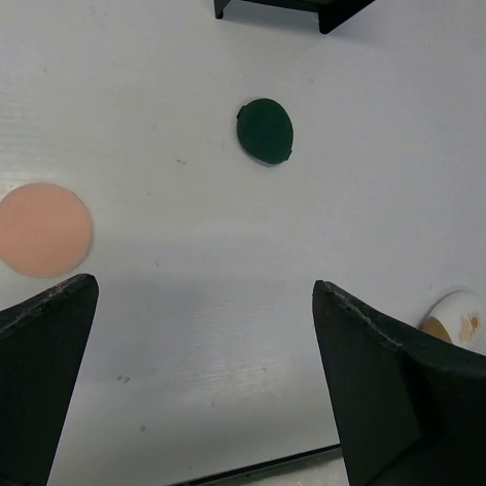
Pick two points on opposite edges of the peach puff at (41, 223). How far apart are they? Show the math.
True size ≈ 6.1 cm
Opposite edges: (41, 182), (41, 277)
Size in pixels = 277 - 182 = 95 px
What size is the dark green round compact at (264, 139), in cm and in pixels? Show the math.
True size ≈ 5.2 cm
Opposite edges: (264, 98), (264, 163)
Size in pixels = 163 - 98 = 65 px
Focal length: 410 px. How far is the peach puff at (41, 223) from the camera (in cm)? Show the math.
Depth = focal length × true size / size in pixels = 410 × 6.1 / 95 = 26.3 cm
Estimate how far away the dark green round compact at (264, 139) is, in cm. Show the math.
Depth = focal length × true size / size in pixels = 410 × 5.2 / 65 = 32.8 cm
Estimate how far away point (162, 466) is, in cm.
29.5
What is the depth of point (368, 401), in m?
0.094
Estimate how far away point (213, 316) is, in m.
0.310
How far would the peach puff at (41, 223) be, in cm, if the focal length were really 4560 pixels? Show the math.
Depth = focal length × true size / size in pixels = 4560 × 6.1 / 95 = 292.8 cm
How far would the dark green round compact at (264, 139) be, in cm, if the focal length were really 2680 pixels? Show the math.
Depth = focal length × true size / size in pixels = 2680 × 5.2 / 65 = 214.4 cm
